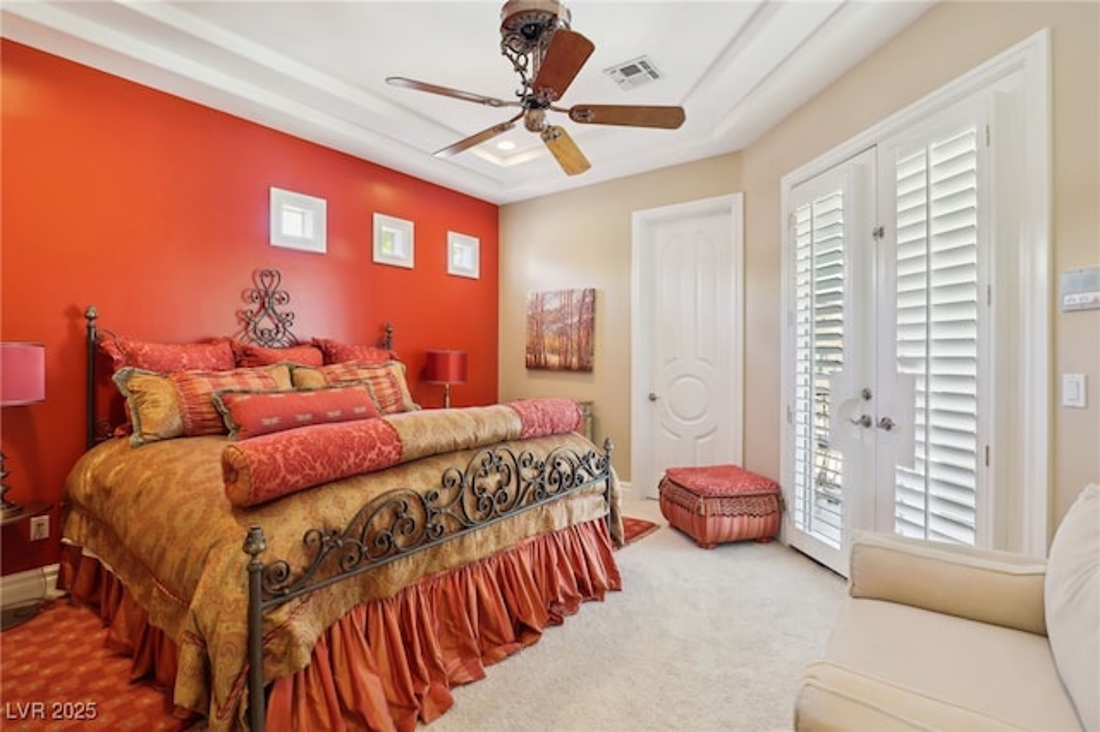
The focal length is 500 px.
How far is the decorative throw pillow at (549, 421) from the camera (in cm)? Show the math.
Endpoints: (519, 419), (582, 411)
Actual span ≈ 32.1 cm
Span in pixels = sqrt((582 - 519)^2 + (419 - 411)^2) = 64 px
Depth = focal length * actual span / span in pixels = 500 * 32.1 / 64 = 250.8 cm
